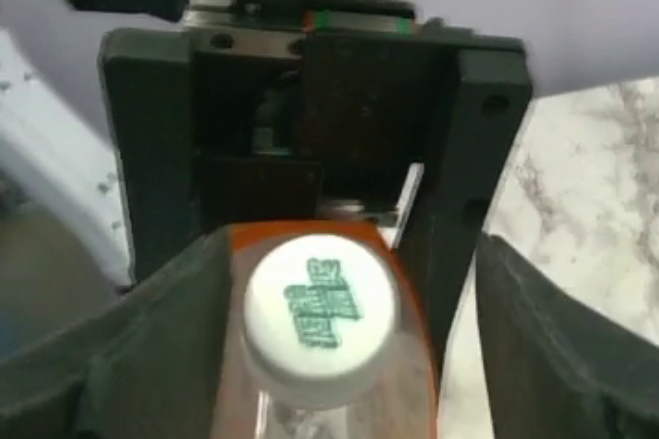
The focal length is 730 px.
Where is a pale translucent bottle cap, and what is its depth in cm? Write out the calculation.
Location: (319, 301)
Edge pixels: (321, 234), (321, 408)
Apparent size = 408 − 234 = 174 px
Actual size ≈ 3.6 cm
Distance = focal length × actual size / apparent size = 730 × 3.6 / 174 = 15.1 cm
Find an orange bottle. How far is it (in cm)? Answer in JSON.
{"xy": [324, 434], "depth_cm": 16.2}
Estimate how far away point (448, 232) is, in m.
0.206
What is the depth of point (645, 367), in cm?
7.9
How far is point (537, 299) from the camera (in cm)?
10.5
